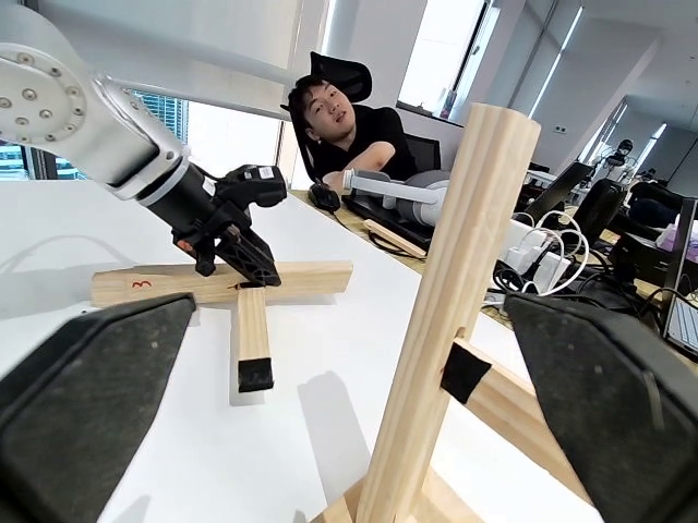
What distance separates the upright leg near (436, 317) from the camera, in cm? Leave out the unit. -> 14.3
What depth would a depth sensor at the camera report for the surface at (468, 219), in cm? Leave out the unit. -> 13.0
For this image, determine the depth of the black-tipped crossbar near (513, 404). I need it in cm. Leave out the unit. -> 13.7
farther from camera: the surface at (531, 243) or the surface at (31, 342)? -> surface at (531, 243)
